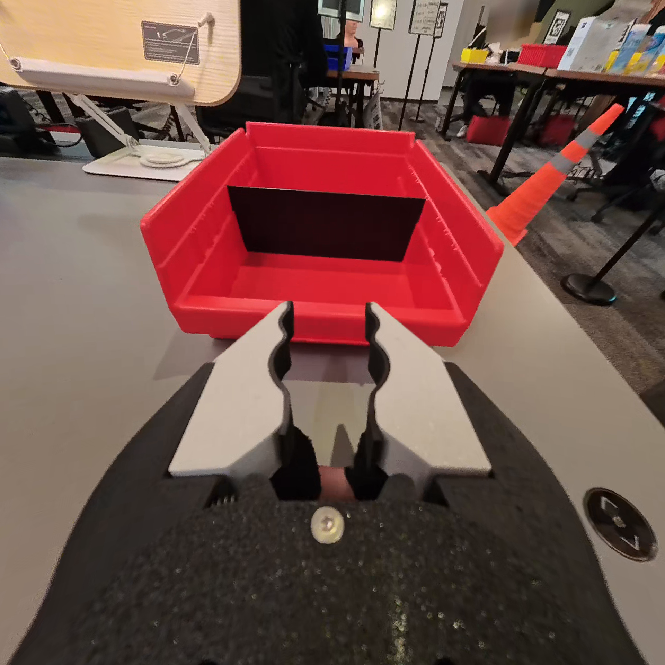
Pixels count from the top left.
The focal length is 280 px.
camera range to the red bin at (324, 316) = 18.8 cm
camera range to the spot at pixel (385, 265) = 32.3 cm
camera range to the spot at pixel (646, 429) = 20.0 cm
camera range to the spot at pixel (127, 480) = 6.0 cm
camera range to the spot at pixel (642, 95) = 199.6 cm
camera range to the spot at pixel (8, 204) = 37.6 cm
